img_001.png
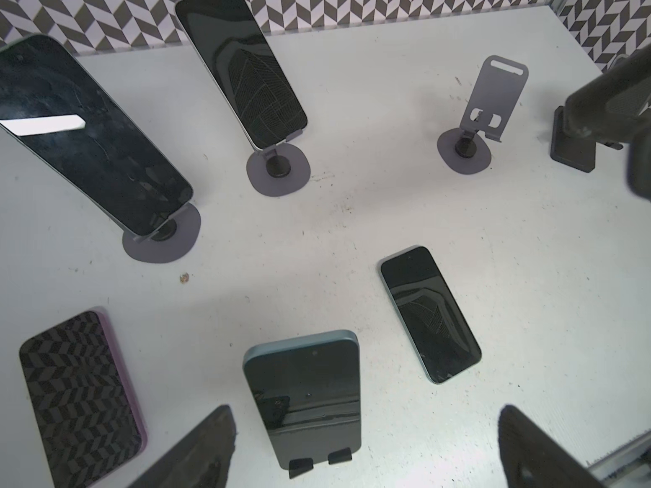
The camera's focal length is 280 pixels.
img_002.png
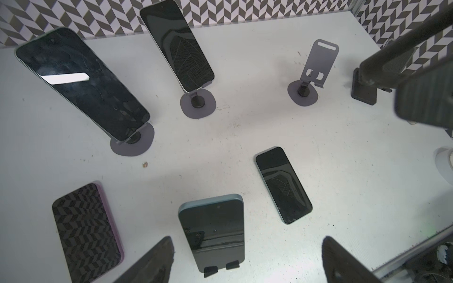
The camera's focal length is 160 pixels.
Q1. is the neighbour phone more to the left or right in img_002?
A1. left

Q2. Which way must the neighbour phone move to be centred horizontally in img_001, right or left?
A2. right

